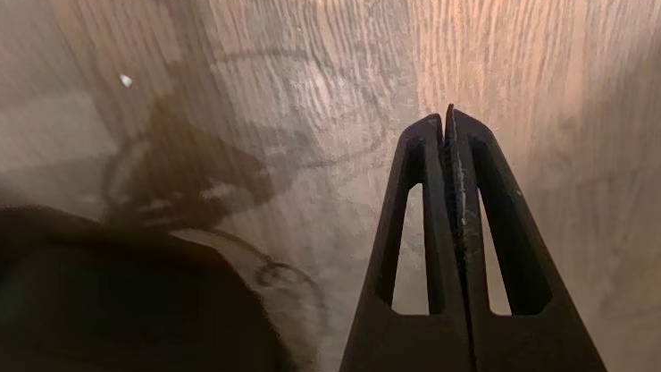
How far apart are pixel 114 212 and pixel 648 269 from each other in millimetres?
625

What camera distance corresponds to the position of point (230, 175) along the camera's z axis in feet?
1.724

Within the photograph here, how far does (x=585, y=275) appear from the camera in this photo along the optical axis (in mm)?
693

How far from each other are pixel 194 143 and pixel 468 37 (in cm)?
24.5

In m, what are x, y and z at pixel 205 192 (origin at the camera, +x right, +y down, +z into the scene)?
(-0.111, 0.004, 0.537)

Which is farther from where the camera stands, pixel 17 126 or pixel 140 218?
pixel 140 218

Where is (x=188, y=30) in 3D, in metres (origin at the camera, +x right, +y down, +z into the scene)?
(-0.103, -0.115, 0.430)

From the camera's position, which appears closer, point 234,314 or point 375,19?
point 375,19

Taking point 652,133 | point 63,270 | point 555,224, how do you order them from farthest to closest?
point 555,224 > point 652,133 > point 63,270

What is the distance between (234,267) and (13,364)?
0.278 m

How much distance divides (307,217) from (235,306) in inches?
4.18

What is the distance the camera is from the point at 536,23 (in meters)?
0.453

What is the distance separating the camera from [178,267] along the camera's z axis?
0.552m

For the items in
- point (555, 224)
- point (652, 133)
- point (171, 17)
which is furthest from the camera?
point (555, 224)

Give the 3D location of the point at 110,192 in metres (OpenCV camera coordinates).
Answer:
(-0.189, 0.004, 0.524)

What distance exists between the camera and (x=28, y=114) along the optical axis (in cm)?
46.3

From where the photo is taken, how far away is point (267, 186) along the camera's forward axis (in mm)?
541

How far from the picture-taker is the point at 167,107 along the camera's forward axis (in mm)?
472

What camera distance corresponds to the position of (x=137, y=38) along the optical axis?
0.430 metres

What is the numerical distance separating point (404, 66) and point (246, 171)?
0.168 m

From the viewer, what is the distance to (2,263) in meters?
0.521

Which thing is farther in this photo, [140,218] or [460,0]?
[140,218]

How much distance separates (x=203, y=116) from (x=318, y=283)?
0.802ft
